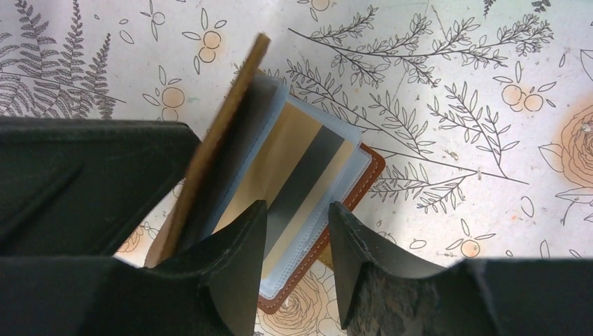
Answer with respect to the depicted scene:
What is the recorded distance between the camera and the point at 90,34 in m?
0.16

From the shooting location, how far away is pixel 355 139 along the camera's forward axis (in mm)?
142

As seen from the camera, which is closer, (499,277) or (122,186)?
(499,277)

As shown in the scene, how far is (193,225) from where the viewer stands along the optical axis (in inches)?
4.74

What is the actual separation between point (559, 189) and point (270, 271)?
0.15m

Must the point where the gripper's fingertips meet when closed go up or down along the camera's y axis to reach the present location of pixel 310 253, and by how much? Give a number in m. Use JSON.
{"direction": "down", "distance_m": 0.024}

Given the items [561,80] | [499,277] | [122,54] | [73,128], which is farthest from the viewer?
[122,54]

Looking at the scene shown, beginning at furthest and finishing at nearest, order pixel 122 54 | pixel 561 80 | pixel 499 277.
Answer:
pixel 122 54 → pixel 561 80 → pixel 499 277

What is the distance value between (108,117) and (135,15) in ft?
0.19

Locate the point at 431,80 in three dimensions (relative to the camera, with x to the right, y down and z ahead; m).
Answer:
(0.064, -0.044, 0.145)

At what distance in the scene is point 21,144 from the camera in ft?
0.25

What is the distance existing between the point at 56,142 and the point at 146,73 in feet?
0.31

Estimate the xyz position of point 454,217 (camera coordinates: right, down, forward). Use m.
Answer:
(0.078, 0.023, 0.150)

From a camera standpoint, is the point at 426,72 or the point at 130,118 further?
the point at 130,118

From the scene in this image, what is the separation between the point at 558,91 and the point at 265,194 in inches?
5.75

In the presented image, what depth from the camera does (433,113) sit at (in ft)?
0.48

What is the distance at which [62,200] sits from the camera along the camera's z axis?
0.269 feet

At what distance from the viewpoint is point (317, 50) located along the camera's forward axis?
15.0cm

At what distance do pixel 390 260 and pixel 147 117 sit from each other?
147 mm

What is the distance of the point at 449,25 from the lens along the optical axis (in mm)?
142

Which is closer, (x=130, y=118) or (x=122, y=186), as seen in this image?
(x=122, y=186)

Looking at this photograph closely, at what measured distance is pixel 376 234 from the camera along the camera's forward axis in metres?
0.10

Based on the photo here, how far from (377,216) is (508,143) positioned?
0.234 ft

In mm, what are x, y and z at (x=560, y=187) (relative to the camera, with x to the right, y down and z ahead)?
(125, 8, 143)

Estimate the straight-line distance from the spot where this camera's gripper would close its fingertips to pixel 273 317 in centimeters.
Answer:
6.7

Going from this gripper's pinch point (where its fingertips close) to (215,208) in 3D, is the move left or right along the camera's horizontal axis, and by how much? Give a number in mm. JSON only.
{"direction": "left", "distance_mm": 32}

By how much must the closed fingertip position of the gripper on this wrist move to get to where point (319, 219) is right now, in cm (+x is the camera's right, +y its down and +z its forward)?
(1.1, 0.6, 0.3)
